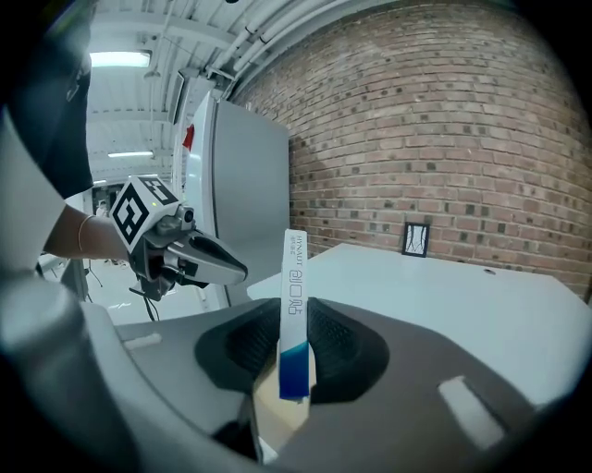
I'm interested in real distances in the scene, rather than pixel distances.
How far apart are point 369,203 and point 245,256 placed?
27.72 inches

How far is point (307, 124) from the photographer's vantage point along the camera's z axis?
2.653ft

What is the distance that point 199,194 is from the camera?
540mm

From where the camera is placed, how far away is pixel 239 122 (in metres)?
0.574

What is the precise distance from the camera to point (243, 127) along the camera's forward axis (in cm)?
59.9

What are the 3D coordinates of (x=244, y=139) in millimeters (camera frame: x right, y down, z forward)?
(-266, -477, 618)

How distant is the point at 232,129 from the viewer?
22.00 inches

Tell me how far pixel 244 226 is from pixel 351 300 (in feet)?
1.932

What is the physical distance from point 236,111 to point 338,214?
30.95 inches

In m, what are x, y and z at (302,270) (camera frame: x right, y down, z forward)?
(0.006, 0.035, 0.123)

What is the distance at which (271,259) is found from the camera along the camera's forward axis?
0.872 m

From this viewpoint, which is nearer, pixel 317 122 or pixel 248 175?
pixel 248 175

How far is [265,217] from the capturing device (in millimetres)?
797

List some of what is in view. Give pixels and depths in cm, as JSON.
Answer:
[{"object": "box", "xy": [293, 287], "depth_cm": 11.5}, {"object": "grey cabinet", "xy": [245, 175], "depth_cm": 66.3}]

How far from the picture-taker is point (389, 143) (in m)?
0.532

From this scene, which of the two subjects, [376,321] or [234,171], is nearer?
[376,321]

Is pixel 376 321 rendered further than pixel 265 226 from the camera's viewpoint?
No

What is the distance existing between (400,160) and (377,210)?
0.868 ft
